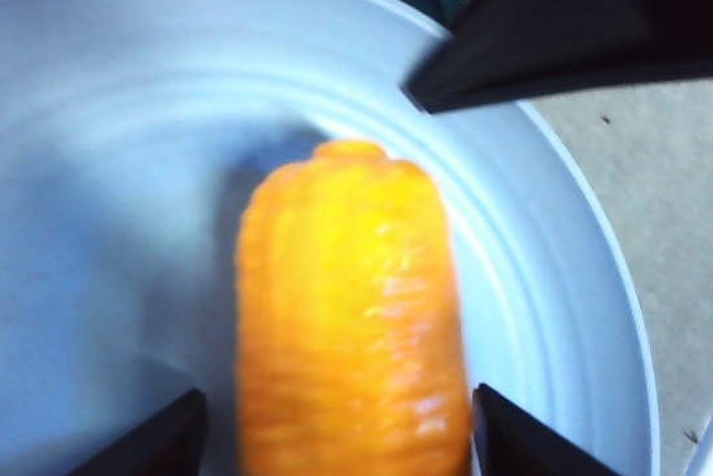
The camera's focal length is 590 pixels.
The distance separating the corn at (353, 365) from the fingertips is 2.5 cm.
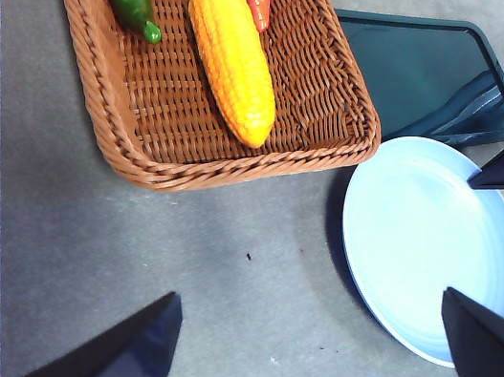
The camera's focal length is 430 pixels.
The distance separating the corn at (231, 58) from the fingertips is 23.0 cm.
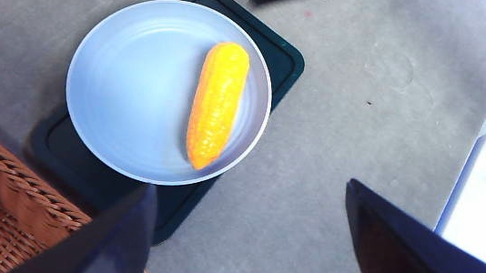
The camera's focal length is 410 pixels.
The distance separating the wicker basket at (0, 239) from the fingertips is 33.1 cm.
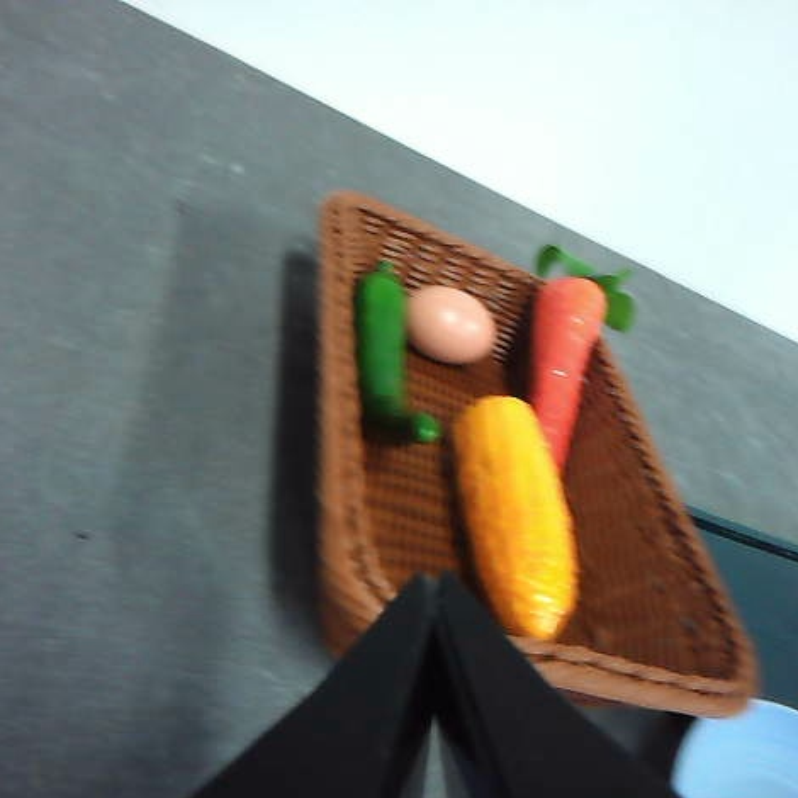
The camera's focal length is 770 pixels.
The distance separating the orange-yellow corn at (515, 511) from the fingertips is 21.4 cm.
